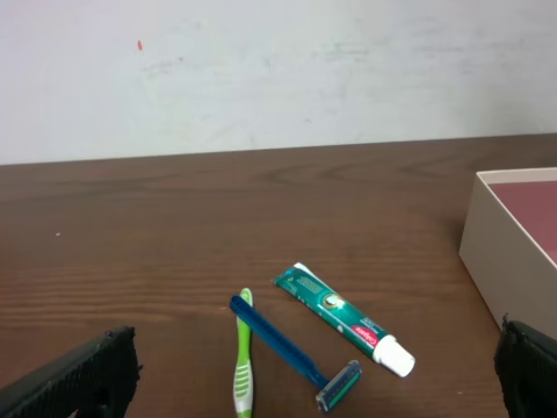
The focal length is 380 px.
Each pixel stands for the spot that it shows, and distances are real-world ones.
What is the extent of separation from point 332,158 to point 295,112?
9.3 cm

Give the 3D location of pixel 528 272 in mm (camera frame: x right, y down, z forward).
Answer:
(163, 41, 232)

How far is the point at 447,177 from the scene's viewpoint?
49.5cm

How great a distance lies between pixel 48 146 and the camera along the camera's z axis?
626 mm

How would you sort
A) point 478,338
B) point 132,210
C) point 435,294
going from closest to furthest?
point 478,338, point 435,294, point 132,210

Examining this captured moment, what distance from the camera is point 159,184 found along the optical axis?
1.788 ft

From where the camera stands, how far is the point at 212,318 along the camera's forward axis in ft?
1.060

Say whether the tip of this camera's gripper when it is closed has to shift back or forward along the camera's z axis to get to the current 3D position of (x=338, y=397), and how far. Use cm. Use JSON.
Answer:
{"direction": "forward", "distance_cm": 14.8}

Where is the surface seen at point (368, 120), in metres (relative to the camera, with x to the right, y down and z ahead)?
(0.143, -0.140, 0.587)

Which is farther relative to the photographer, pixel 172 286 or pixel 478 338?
pixel 172 286

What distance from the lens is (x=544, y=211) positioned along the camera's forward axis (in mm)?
332

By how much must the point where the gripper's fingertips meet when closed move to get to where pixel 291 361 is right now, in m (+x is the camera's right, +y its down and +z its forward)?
(0.003, 0.076, 0.176)

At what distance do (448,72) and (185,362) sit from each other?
0.521 metres

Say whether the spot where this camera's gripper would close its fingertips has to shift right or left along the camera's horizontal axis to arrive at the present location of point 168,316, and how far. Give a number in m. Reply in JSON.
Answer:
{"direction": "left", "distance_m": 0.100}

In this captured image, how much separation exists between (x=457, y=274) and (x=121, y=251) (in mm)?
343

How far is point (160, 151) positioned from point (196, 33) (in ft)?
0.638

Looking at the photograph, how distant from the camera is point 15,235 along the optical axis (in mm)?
462

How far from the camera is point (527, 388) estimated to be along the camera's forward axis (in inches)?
3.06

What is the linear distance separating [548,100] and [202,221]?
560 millimetres

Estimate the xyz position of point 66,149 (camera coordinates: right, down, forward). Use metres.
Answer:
(-0.336, -0.096, 0.628)

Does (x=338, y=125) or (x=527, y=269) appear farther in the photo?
(x=338, y=125)

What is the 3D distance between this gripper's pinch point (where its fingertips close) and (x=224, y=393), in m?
0.199

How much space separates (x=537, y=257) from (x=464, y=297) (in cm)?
10.4

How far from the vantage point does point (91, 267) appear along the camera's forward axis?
39.8cm

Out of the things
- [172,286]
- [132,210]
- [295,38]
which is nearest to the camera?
[172,286]

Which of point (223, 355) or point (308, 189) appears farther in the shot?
point (308, 189)

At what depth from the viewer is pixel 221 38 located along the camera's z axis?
0.530m
